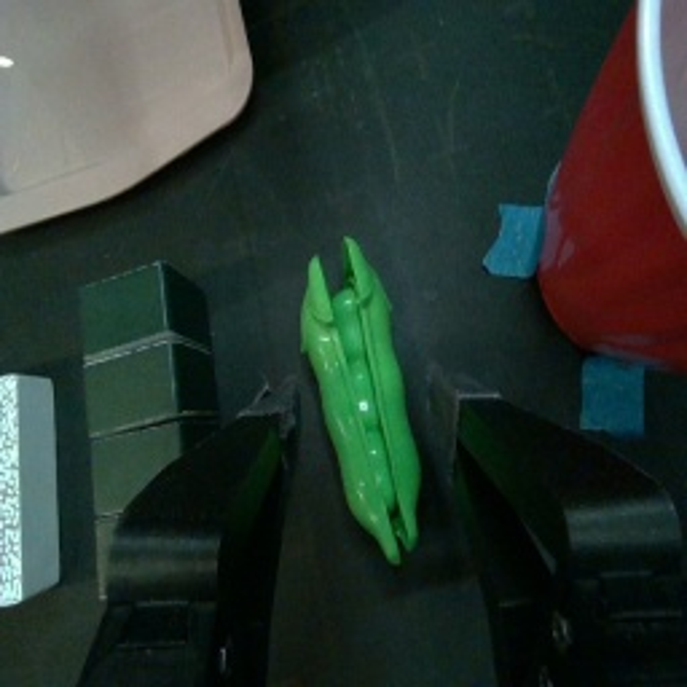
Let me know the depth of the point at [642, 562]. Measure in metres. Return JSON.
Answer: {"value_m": 0.069}
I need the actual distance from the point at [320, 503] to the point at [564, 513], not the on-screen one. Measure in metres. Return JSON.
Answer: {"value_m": 0.113}
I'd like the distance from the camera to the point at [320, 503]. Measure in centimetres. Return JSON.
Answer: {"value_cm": 17.2}
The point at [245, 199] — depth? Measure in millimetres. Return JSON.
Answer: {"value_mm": 192}
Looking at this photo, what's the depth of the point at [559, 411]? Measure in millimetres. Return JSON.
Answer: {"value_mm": 167}
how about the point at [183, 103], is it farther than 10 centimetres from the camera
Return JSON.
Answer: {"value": true}
